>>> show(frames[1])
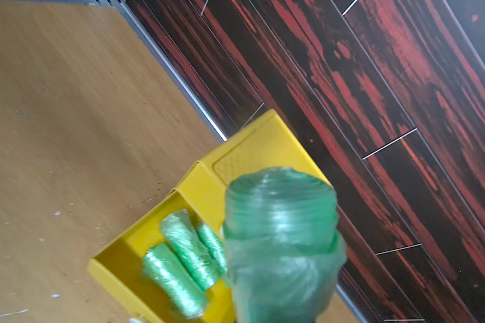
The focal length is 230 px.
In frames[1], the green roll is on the left.
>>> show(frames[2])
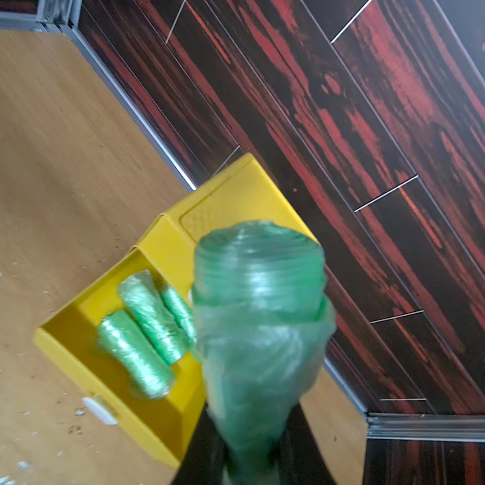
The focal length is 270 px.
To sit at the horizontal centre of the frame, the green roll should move right.
